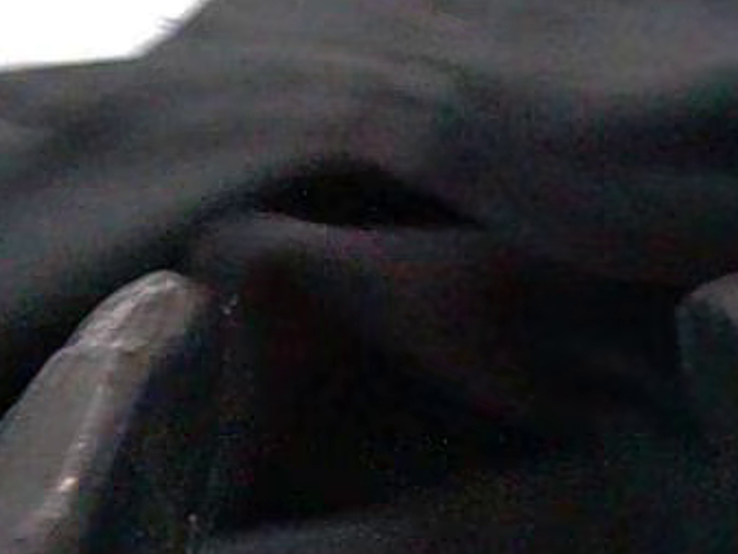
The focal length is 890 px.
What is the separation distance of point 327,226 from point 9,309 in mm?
40

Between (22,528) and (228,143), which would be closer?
(22,528)

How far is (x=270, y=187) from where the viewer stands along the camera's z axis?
0.12m

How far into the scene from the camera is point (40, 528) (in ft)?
0.19

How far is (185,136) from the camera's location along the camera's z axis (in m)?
0.13

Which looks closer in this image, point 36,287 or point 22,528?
point 22,528

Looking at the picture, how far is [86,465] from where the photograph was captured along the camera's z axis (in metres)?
0.06

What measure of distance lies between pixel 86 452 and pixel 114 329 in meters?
0.02

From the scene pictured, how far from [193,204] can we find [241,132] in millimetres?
18

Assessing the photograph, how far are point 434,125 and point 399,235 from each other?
0.053 ft

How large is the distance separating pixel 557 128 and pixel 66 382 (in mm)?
65

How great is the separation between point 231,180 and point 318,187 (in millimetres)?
12

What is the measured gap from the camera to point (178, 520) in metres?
0.08

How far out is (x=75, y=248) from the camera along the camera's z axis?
115 millimetres

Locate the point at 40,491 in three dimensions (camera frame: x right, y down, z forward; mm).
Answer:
(-22, 15, 62)

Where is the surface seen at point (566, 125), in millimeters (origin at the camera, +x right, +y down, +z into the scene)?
(24, -18, 108)

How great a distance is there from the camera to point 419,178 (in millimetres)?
118

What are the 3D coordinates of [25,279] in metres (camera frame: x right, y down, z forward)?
(-0.043, 0.000, 0.112)

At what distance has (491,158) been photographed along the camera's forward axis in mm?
113

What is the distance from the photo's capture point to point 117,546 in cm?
6.5
